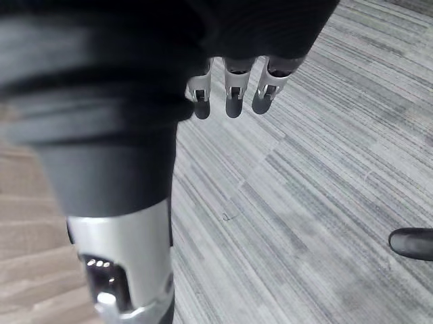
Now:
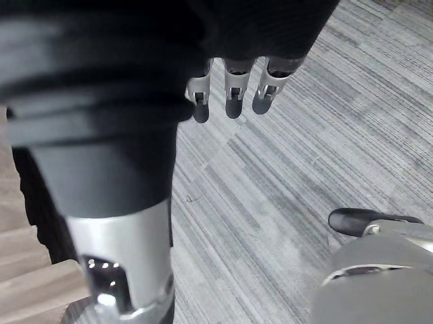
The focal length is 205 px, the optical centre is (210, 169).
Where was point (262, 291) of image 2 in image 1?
[314, 322]
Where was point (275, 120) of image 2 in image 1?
[318, 134]
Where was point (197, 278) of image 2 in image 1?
[236, 303]
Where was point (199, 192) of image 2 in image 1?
[236, 209]
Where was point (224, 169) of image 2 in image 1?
[263, 186]
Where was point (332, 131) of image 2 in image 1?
[384, 144]
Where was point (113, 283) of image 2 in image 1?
on the gripper
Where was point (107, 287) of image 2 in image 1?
on the gripper
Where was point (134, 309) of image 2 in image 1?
on the gripper
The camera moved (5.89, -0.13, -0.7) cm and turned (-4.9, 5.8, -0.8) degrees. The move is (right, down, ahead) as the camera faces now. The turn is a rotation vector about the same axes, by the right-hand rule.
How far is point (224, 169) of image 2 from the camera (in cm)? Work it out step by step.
Same point in image 1: (263, 186)
Lens distortion: small
Corrected for the turn = (263, 186) rotated by (4.9, -5.8, 0.8) degrees = (241, 169)
Shift in x = 241 - 224 = 17 px
Pixels from centre = 241 - 210 = 31 px
Depth = (focal length × move right - pixels from centre × move ahead) / shift = (205 × 5.89 - 31 × (-0.7)) / 17 = (1207.45 - (-21.7)) / 17 = 1229.15 / 17 = 72.3 cm
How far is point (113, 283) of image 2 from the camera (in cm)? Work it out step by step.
Same point in image 1: it moves with the camera, so can't triangulate
Depth ≈ 6.3 cm
